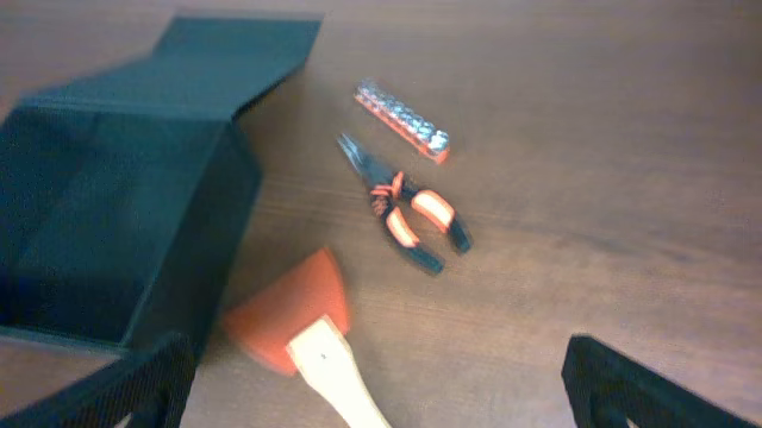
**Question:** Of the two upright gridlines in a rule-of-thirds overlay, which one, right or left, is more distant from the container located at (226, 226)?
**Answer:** right

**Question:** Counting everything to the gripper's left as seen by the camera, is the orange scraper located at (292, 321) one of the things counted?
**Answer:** yes

